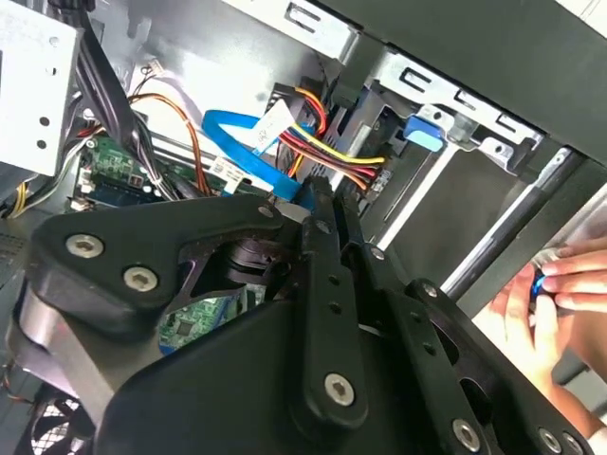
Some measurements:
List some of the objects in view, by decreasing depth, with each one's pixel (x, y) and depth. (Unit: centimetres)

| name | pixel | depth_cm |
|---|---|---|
| green circuit board | [185, 325] | 41.0 |
| black computer fan | [74, 428] | 32.1 |
| green circuit board | [108, 160] | 30.1 |
| multicolored wire bundle | [22, 197] | 29.1 |
| black cable bundle | [144, 148] | 22.9 |
| multicolored wire bundle | [305, 145] | 17.1 |
| black cable bundle | [101, 90] | 16.7 |
| silver metal bracket | [398, 73] | 13.7 |
| silver metal bracket | [39, 52] | 12.9 |
| silver metal bracket | [304, 22] | 12.4 |

